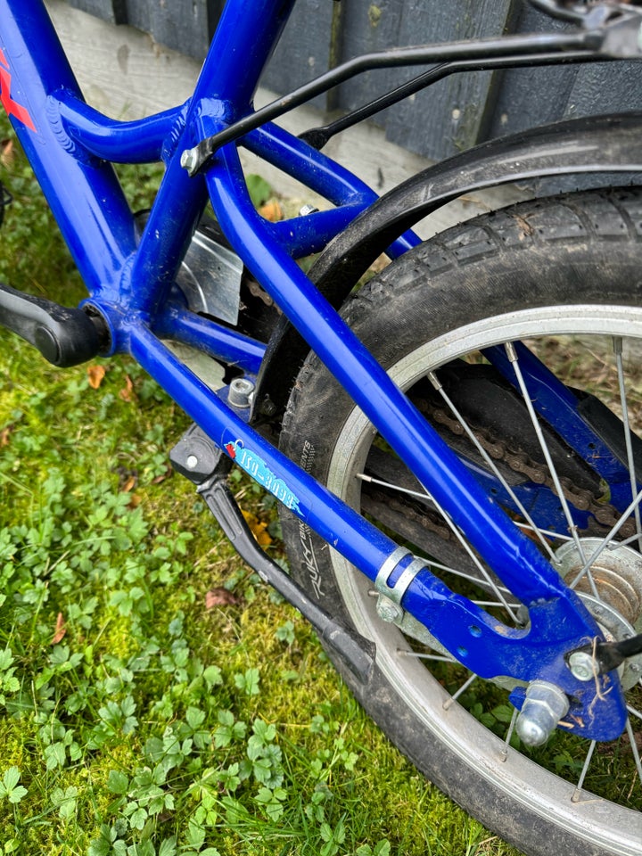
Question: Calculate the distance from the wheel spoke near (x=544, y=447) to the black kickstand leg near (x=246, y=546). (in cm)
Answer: 17.2

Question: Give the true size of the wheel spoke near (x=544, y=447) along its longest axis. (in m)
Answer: 0.134

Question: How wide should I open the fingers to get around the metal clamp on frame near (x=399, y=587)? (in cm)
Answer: 1.7

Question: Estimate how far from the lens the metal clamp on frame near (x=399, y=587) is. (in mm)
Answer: 538

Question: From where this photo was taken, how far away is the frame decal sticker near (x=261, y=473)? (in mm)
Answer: 576

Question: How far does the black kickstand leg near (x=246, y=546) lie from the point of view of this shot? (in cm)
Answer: 60.7

